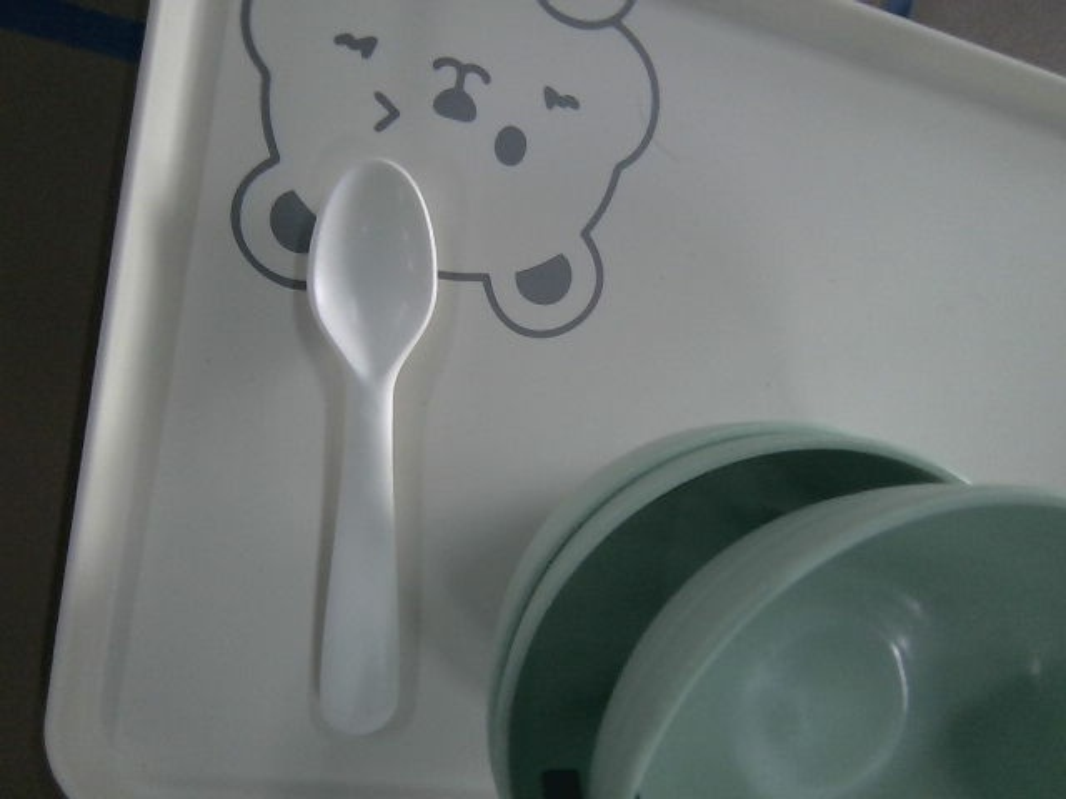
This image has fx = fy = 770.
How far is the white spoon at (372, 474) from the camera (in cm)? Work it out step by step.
Physical size ≈ 16.0 cm
Endpoints: (372, 160), (372, 731)
Size in pixels = 731 - 160 = 571 px
Depth = focal length · physical size / size in pixels = 770 · 16.0 / 571 = 21.6 cm
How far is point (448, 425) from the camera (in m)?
0.222
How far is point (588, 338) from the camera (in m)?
0.228
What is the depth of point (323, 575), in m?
0.220
